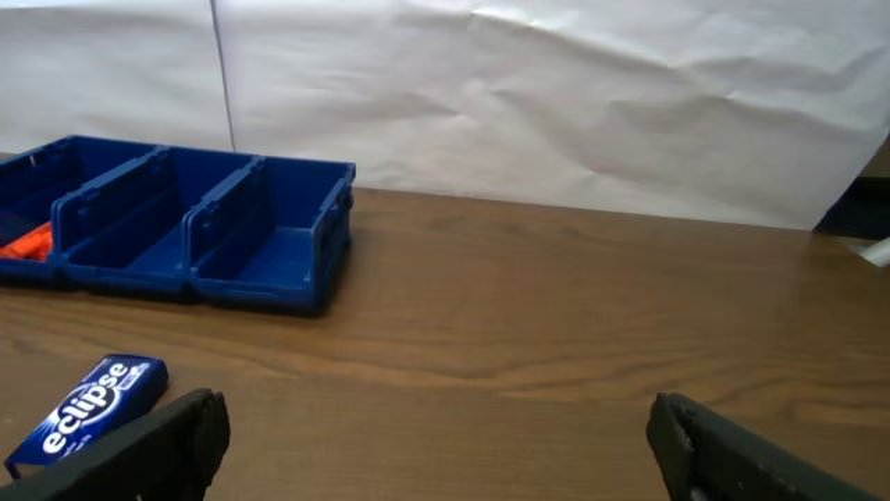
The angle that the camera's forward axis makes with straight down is 60 deg.
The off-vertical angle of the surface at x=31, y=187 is 4 deg.
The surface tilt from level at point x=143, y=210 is 88 deg.
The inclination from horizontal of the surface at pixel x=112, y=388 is 6 deg.
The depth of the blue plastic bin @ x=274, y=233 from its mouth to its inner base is 8.1 centimetres.
